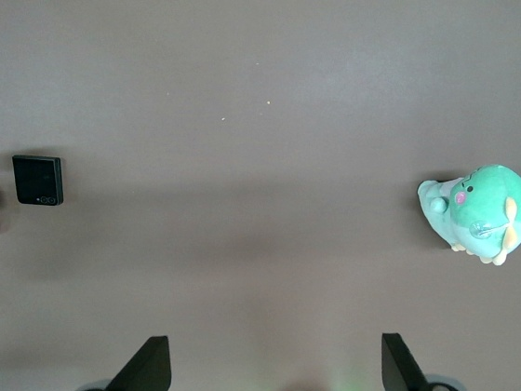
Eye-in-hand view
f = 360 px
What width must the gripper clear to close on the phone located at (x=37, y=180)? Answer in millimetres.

Maybe 76 mm.

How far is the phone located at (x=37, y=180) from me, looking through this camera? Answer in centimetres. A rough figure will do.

Depth: 61 cm.

